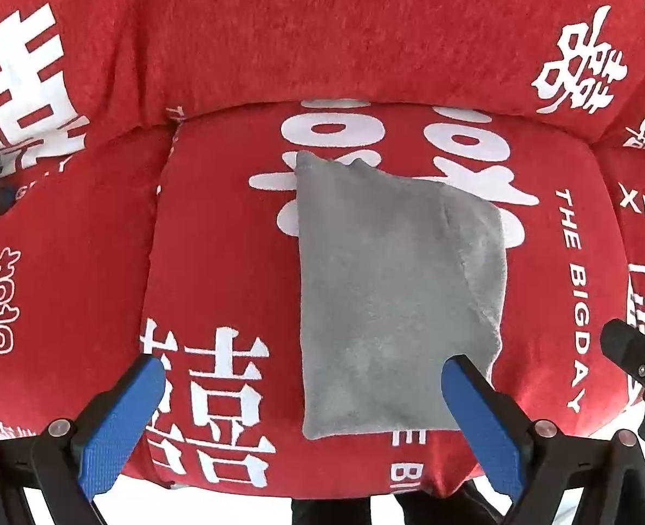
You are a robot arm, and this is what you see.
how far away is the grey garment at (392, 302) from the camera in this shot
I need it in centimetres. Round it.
Estimated at 32 centimetres.
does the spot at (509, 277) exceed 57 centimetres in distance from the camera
no
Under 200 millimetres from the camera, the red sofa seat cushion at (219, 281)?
no
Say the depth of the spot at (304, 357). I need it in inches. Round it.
Estimated at 13 inches.
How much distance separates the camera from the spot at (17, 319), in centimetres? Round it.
It's roughly 34 centimetres from the lens.
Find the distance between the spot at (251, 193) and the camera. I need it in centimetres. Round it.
The camera is 40 centimetres from the spot at (251, 193).
